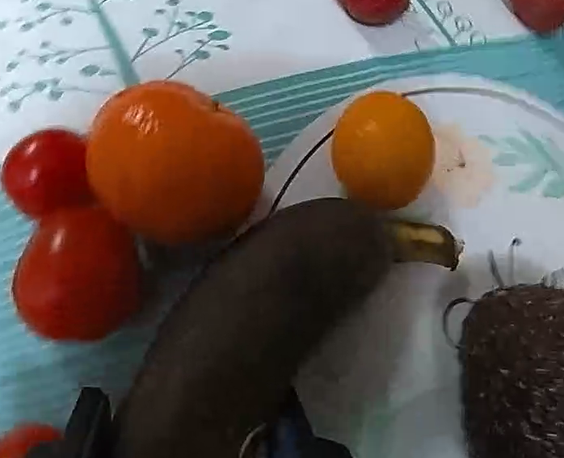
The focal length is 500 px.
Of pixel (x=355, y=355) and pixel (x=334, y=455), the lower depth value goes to pixel (x=334, y=455).
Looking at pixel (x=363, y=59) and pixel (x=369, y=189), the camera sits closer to pixel (x=369, y=189).
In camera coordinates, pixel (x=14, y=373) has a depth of 120 millimeters.
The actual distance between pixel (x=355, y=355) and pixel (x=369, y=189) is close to 46 millimeters.
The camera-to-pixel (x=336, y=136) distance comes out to 139 millimeters.
